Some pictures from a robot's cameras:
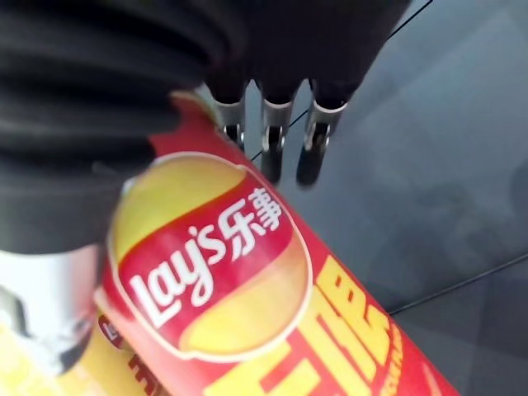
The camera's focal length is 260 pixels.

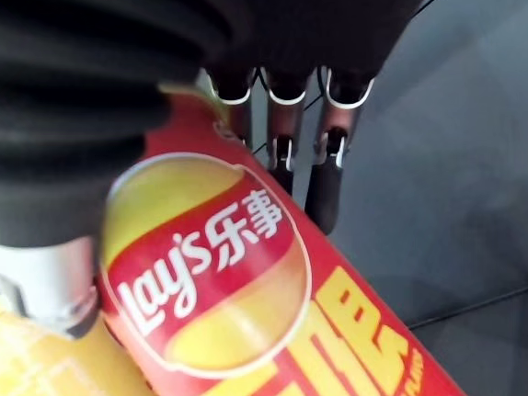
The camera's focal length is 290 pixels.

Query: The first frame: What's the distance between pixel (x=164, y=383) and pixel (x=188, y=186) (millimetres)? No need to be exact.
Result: 55 mm
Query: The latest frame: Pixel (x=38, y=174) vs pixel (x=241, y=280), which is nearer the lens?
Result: pixel (x=38, y=174)
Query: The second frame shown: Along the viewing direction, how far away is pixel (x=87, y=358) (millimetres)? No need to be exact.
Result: 129 mm
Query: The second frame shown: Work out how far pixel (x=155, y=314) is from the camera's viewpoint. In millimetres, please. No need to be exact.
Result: 68 mm
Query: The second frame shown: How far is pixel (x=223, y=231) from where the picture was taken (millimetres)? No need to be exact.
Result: 72 mm
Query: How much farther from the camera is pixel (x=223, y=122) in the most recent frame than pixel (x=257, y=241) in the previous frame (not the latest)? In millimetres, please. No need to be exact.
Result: 23 mm
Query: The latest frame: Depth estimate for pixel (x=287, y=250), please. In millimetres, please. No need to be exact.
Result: 75 mm
